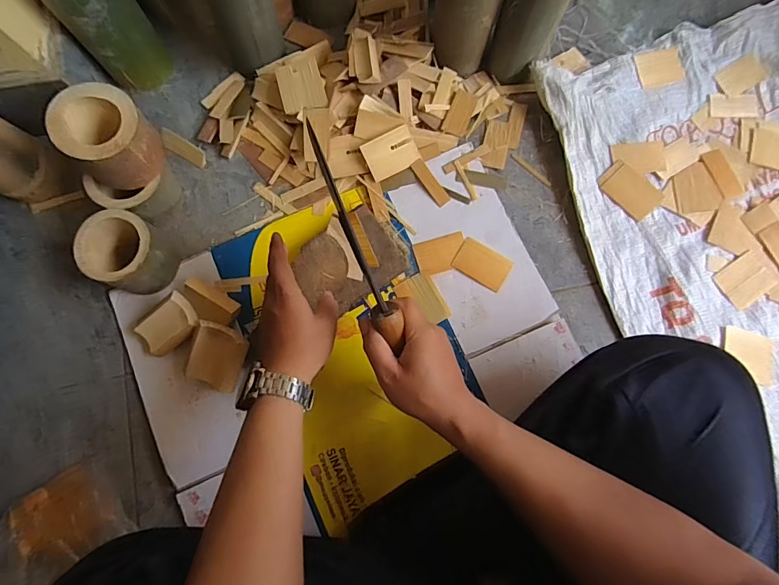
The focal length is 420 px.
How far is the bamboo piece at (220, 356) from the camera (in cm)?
51.2
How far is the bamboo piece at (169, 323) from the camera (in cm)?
52.4
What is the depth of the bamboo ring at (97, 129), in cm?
48.2
